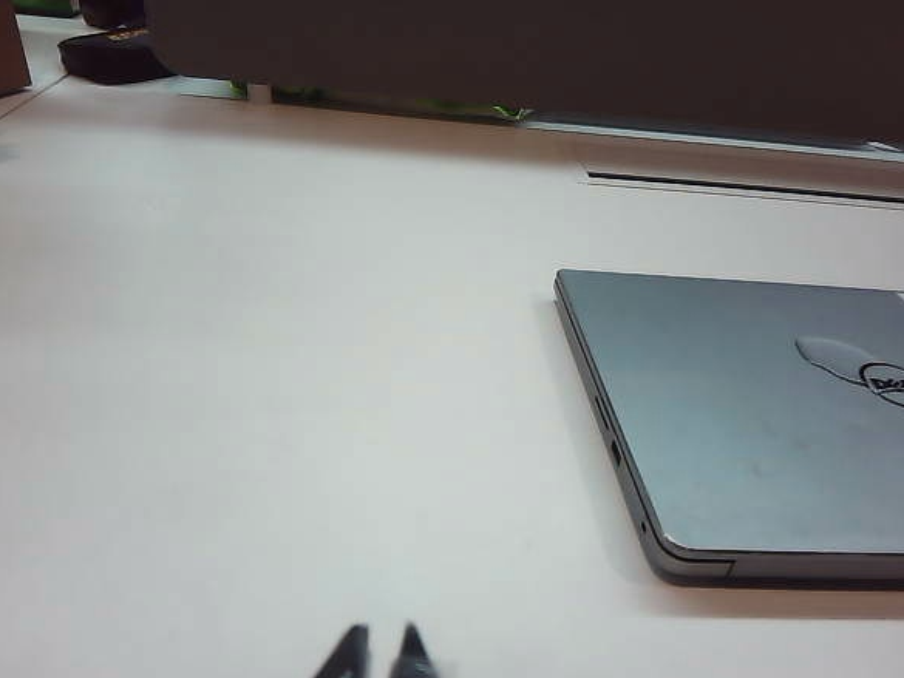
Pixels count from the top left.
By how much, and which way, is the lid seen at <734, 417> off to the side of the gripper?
Estimate: 138 mm right.
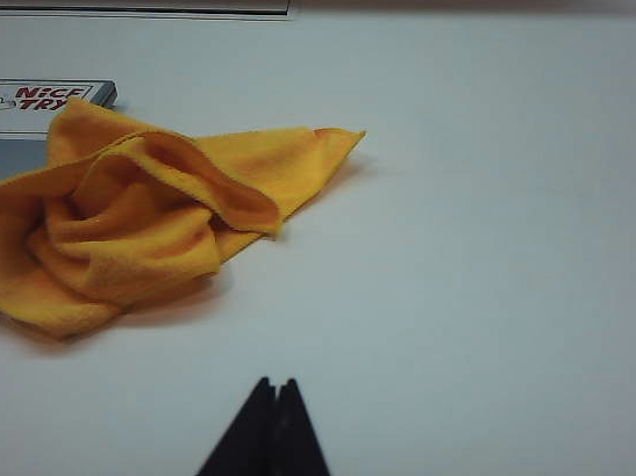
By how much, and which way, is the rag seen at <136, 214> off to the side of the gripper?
Estimate: 98 mm left.
